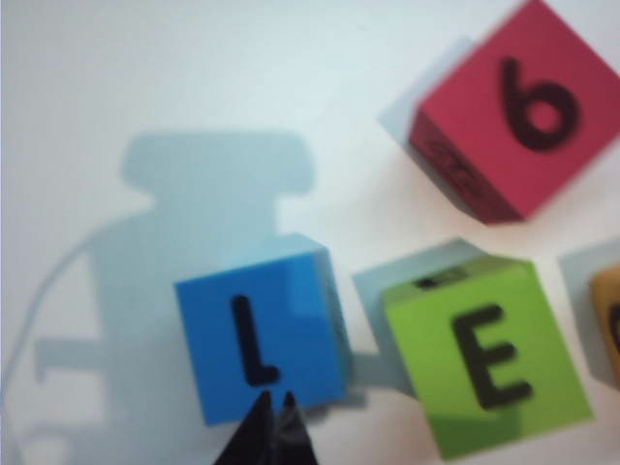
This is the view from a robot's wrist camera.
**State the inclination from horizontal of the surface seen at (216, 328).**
1°

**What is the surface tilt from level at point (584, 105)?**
1°

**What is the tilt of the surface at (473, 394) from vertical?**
89°

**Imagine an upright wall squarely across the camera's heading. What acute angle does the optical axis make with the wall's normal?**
81°

